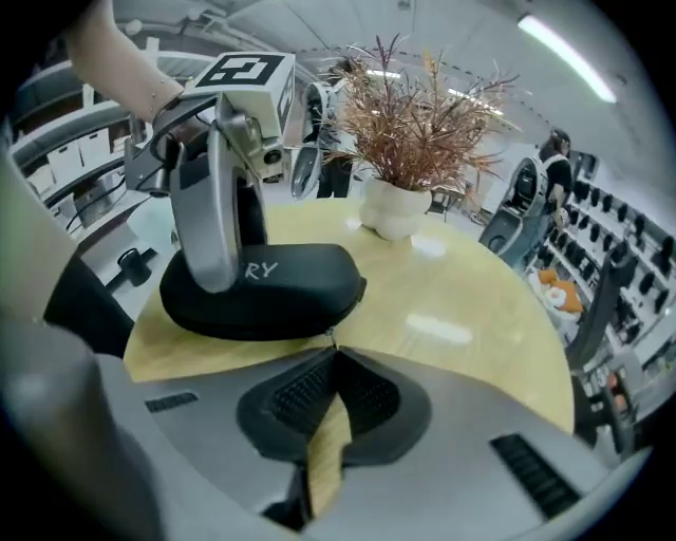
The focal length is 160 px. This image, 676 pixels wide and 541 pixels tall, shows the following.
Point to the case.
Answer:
(276, 291)

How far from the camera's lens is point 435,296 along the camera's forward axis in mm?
162

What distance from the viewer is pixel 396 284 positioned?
16.9 centimetres

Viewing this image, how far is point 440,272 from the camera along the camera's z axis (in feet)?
0.641

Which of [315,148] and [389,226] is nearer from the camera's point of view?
[389,226]

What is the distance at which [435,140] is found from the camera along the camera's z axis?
122 mm

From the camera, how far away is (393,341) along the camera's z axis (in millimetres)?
120

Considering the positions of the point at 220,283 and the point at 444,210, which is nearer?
the point at 220,283

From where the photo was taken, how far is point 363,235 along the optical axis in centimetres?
24.1

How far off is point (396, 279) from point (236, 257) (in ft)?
0.518

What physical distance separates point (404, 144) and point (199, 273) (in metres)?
0.214

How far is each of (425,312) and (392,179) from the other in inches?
6.60

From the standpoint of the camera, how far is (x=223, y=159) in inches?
2.74

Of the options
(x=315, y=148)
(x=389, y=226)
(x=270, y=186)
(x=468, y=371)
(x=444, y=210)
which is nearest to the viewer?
(x=468, y=371)

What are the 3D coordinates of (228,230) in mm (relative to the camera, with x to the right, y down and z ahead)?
(-57, -19, 73)

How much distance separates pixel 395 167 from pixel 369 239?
10.5 centimetres

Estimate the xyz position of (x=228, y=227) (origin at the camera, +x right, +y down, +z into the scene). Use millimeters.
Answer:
(-58, -21, 73)

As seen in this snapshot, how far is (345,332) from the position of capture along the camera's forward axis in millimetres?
124
